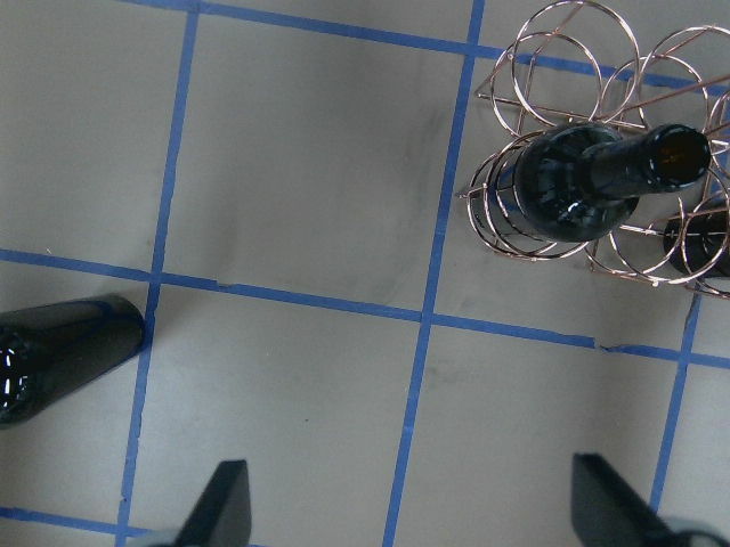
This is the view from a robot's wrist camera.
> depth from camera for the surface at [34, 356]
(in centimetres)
32.0
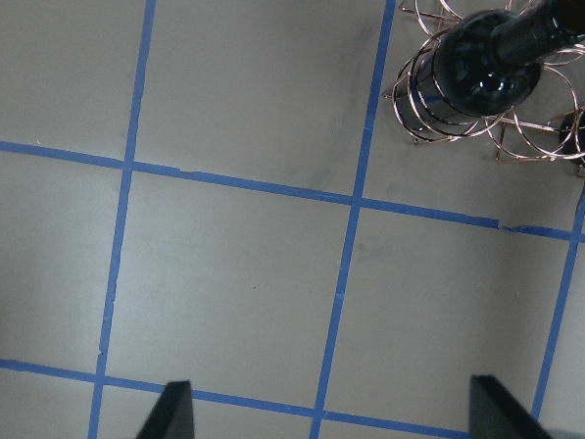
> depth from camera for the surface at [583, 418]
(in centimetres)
49.8
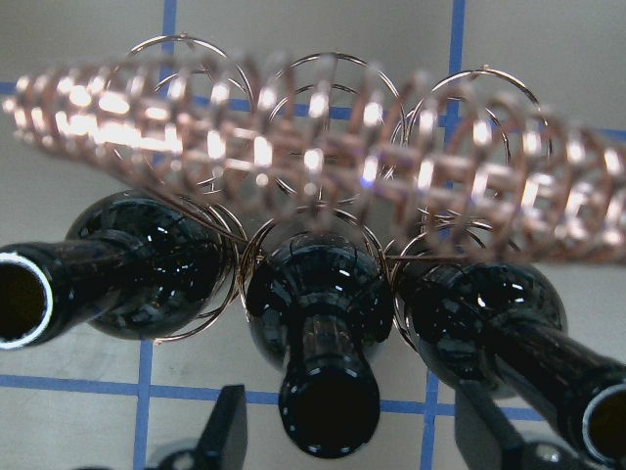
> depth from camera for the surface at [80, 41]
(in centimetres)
36.4
